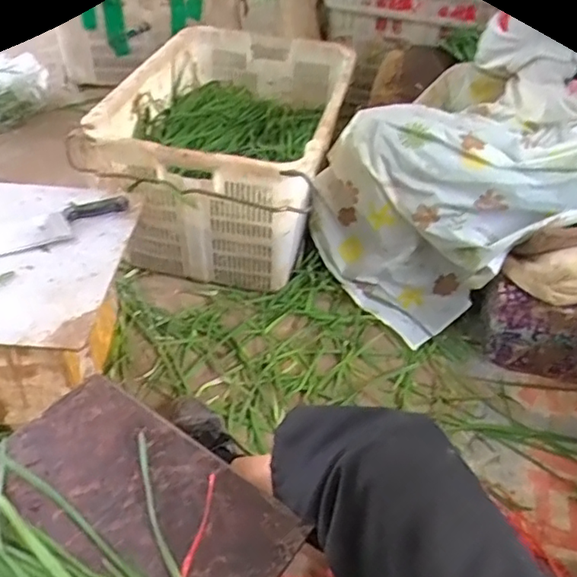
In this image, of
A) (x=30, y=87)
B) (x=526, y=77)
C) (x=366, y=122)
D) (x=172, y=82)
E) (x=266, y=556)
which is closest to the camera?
(x=266, y=556)

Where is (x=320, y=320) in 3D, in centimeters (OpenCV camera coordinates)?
(6.8, 7.0, 127.3)

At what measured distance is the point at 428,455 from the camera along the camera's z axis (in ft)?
1.77

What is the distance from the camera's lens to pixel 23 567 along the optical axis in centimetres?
60.2

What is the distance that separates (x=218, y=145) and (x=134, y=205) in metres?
0.36

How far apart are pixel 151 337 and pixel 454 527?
32.76 inches

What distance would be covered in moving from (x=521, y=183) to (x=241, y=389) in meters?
0.62

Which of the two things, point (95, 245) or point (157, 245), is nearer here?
point (95, 245)

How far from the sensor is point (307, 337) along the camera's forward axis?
4.065 feet

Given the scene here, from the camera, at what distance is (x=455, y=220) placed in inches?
42.08

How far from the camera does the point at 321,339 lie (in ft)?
4.05

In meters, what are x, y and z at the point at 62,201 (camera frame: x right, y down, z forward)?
(-0.406, -0.157, 1.057)

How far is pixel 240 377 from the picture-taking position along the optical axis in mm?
1161

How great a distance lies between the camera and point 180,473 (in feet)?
2.36

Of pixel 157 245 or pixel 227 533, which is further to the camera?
pixel 157 245

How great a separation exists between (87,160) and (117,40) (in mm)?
923

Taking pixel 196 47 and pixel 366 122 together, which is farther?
pixel 196 47

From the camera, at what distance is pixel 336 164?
114.2 cm

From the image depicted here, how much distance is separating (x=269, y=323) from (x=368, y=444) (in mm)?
723

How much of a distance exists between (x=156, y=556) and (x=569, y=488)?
773 mm

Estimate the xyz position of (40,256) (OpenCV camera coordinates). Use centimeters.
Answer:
(-40.3, -5.3, 95.6)

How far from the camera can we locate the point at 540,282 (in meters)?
1.12

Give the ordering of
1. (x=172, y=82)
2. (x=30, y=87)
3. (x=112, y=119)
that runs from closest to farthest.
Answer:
(x=112, y=119)
(x=172, y=82)
(x=30, y=87)
